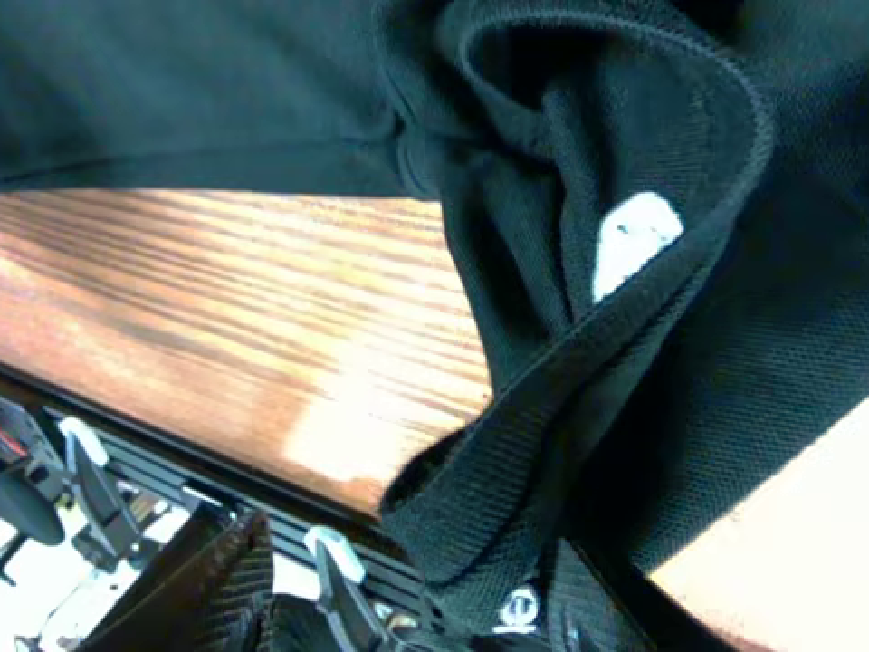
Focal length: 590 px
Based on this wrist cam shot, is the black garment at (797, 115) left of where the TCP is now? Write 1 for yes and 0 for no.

0

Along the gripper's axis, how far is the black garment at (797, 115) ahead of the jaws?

It's 5 cm.

